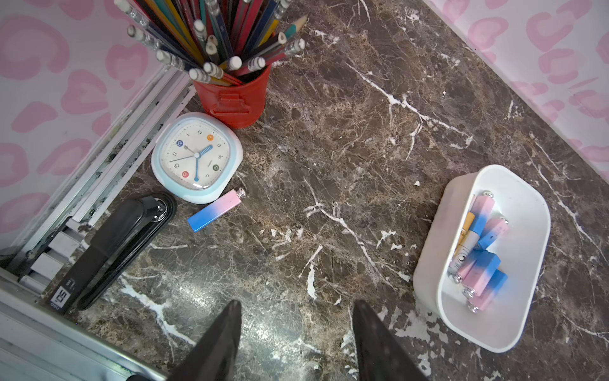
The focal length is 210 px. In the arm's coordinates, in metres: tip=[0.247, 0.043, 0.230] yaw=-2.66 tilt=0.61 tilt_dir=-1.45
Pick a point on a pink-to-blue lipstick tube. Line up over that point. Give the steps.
Pink-to-blue lipstick tube: at (215, 209)
Going straight down, the gripper lands at: (261, 242)
Gap right in the image ≈ -0.060 m
Gap up in the image ≈ 0.045 m
Image right, in the arm's axes = (cos(yaw), sin(yaw)) = (cos(-2.66), sin(-2.66)) = (-0.886, -0.463)
Image up, in the arm's axes = (-sin(yaw), cos(yaw)) = (0.463, -0.886)
Move = gap right * image right + gap up * image up = -0.060 * (-0.886, -0.463) + 0.045 * (0.463, -0.886) = (0.074, -0.012) m
Target = tip + move = (0.247, 0.043) + (0.074, -0.012) = (0.321, 0.031) m
Distance to move = sqrt(0.074^2 + (-0.012)^2) = 0.075 m
Lined up before moving (within 0.02 m)? 0.075 >= 0.02, so no
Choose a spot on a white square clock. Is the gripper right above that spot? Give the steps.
White square clock: at (197, 158)
Going straight down, the gripper lands at: (261, 242)
Gap right in the image ≈ -0.081 m
Gap up in the image ≈ 0.103 m
Image right, in the arm's axes = (cos(yaw), sin(yaw)) = (cos(-2.66), sin(-2.66)) = (-0.886, -0.463)
Image up, in the arm's axes = (-sin(yaw), cos(yaw)) = (0.463, -0.886)
Move = gap right * image right + gap up * image up = -0.081 * (-0.886, -0.463) + 0.103 * (0.463, -0.886) = (0.119, -0.054) m
Target = tip + move = (0.247, 0.043) + (0.119, -0.054) = (0.366, -0.011) m
Distance to move = sqrt(0.119^2 + (-0.054)^2) = 0.131 m
Lined up (within 0.02 m)? 0.131 >= 0.02, so no
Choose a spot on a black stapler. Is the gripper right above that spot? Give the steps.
Black stapler: at (115, 243)
Going straight down, the gripper lands at: (261, 242)
Gap right in the image ≈ -0.153 m
Gap up in the image ≈ 0.011 m
Image right, in the arm's axes = (cos(yaw), sin(yaw)) = (cos(-2.66), sin(-2.66)) = (-0.886, -0.463)
Image up, in the arm's axes = (-sin(yaw), cos(yaw)) = (0.463, -0.886)
Move = gap right * image right + gap up * image up = -0.153 * (-0.886, -0.463) + 0.011 * (0.463, -0.886) = (0.141, 0.061) m
Target = tip + move = (0.247, 0.043) + (0.141, 0.061) = (0.388, 0.104) m
Distance to move = sqrt(0.141^2 + 0.061^2) = 0.154 m
Lined up (within 0.02 m)? 0.154 >= 0.02, so no
